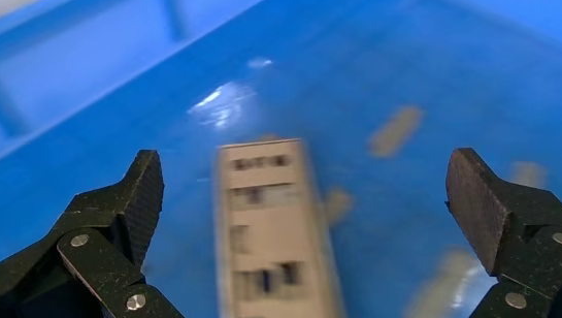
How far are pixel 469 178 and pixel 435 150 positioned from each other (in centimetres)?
12.6

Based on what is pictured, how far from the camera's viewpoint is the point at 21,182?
253 millimetres

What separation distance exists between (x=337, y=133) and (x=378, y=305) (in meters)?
0.104

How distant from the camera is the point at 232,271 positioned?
20.6cm

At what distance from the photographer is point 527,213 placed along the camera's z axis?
0.118 metres

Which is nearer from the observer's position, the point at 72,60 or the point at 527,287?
the point at 527,287

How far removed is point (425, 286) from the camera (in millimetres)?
214

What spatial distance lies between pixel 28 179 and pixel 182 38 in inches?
5.45

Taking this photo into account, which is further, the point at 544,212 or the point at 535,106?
the point at 535,106

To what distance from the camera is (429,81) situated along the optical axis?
0.980ft

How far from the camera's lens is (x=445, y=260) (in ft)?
0.729

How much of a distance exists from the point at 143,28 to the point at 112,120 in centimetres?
6.5

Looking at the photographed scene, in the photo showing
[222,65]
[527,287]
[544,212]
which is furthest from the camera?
[222,65]

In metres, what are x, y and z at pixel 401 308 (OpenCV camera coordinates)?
(0.055, 0.068, 0.208)

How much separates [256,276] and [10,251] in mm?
128

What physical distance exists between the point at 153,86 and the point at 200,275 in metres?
0.141

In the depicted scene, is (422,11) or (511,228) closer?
(511,228)

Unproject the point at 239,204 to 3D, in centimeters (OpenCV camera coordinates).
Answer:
(-2.1, 2.3, 22.7)

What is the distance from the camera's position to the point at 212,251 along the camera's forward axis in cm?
22.7

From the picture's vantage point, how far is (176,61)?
0.314m

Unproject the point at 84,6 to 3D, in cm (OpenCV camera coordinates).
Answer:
(-11.5, -8.8, 25.3)

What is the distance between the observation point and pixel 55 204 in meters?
0.243

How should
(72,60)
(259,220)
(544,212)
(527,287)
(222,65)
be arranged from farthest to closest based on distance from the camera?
(222,65), (72,60), (259,220), (544,212), (527,287)
